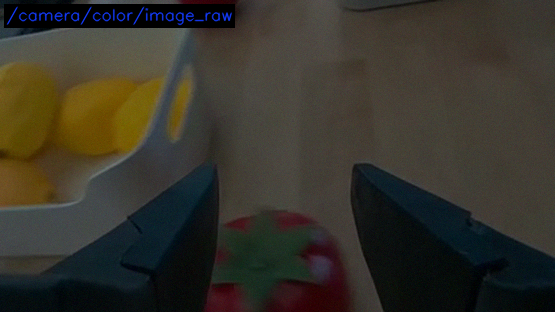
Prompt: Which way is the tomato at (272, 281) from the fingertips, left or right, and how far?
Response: 2 millimeters left.

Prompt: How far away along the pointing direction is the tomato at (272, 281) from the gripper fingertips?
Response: Around 26 millimeters forward.

